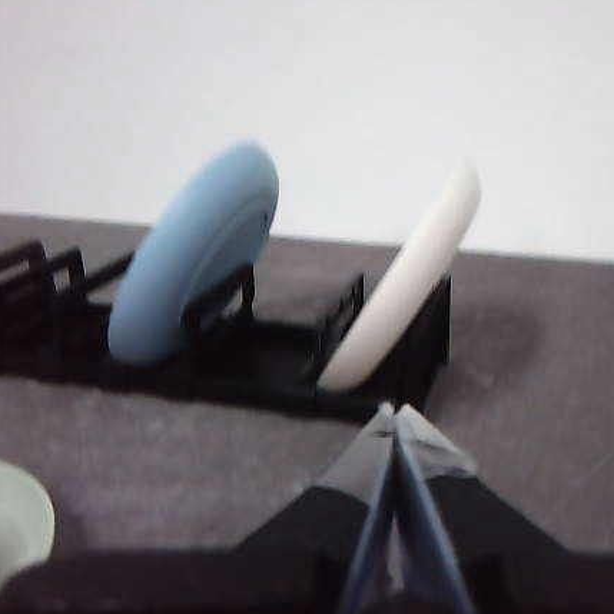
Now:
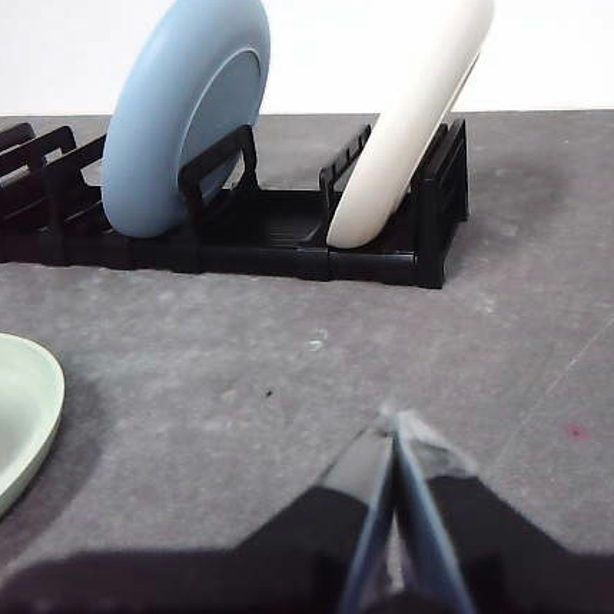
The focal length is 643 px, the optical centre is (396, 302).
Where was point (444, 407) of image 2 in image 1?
hidden
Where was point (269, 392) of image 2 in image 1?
hidden
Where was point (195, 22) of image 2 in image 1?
[217, 186]
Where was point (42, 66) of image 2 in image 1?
[54, 175]
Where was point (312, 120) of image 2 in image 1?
[307, 247]
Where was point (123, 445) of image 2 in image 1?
hidden
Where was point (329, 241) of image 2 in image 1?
[321, 384]
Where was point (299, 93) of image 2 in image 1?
[297, 221]
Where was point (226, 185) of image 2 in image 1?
[223, 314]
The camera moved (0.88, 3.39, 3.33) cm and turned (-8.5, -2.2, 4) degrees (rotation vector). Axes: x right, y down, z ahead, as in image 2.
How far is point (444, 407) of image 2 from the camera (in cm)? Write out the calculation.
Match in image 1: hidden, so can't triangulate
Depth by eye ≈ 32.6 cm
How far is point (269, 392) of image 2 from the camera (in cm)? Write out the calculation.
Match in image 1: hidden, so can't triangulate
Depth by eye ≈ 34.7 cm
